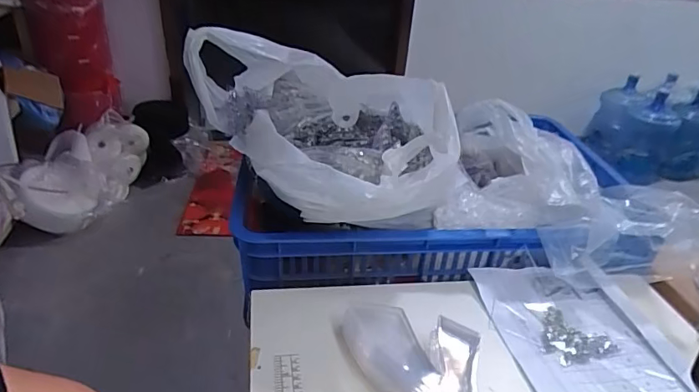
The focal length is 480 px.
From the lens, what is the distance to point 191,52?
63.6 centimetres

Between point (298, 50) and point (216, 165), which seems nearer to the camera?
point (298, 50)

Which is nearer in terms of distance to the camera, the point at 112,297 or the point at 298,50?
the point at 298,50

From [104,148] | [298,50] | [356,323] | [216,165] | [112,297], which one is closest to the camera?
[356,323]

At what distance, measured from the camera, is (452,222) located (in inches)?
24.99

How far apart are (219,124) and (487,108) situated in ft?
1.535

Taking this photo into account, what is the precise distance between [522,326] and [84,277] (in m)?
1.573

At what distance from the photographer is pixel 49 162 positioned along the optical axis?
182.2cm

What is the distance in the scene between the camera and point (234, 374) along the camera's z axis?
134.8 cm

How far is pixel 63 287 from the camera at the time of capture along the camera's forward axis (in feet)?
5.367

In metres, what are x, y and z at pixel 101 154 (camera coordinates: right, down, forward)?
(-0.991, -0.167, 1.913)

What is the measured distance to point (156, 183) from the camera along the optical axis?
2.151 m

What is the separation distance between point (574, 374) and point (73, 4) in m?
2.036

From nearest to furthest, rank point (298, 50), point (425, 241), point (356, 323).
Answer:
1. point (356, 323)
2. point (425, 241)
3. point (298, 50)

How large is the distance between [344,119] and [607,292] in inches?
15.42

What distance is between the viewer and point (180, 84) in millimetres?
2210

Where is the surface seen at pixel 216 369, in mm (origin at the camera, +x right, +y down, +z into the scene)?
(-385, 500, 1390)

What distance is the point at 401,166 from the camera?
613mm

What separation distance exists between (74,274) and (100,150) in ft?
1.713

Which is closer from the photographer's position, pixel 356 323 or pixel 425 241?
pixel 356 323

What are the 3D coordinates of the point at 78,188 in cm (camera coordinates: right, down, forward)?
(-102.4, -2.9, 180.6)

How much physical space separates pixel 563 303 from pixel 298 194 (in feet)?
1.173

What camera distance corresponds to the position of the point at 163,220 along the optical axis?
1968 mm
